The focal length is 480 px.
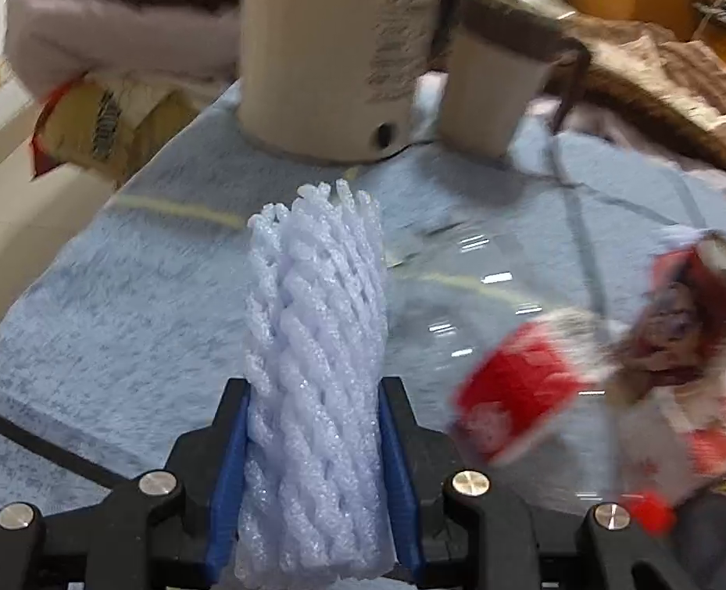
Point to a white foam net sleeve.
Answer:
(315, 395)

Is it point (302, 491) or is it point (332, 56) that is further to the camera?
point (332, 56)

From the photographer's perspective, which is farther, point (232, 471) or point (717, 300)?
point (717, 300)

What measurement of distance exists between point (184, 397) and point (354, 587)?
0.095m

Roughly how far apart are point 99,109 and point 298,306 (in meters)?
0.578

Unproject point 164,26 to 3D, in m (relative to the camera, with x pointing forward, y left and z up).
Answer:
(0.449, 0.219, 0.304)

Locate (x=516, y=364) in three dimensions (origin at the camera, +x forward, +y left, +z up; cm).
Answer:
(15.4, -5.1, -2.3)

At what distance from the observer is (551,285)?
0.265 metres

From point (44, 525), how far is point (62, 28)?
1.888 feet

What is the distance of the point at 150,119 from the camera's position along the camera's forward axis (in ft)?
1.754

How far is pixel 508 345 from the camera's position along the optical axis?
0.158 metres

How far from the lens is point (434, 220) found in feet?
0.944

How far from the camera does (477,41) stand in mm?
307

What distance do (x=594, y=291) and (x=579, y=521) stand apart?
0.223m

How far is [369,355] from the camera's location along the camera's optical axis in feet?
0.387

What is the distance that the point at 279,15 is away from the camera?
0.259 metres

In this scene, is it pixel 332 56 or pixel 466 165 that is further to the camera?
pixel 466 165

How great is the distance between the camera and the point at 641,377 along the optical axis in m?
0.206
